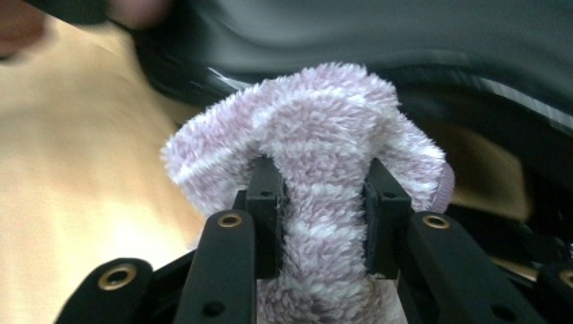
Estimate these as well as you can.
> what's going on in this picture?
a black gripper is pinching a fluffy pale purple and white cloth, with a shiny black object behind it and a light wood-coloured surface below.
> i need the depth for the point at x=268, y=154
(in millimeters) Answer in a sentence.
That's 99 mm.
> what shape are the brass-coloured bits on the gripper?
round, like little rings
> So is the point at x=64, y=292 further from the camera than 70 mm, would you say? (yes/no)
Yes
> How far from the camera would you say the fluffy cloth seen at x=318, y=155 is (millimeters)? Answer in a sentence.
Its depth is about 89 mm.
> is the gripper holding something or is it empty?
it's holding something between its jaws.
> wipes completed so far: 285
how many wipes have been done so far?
285 wipes have been completed so far.
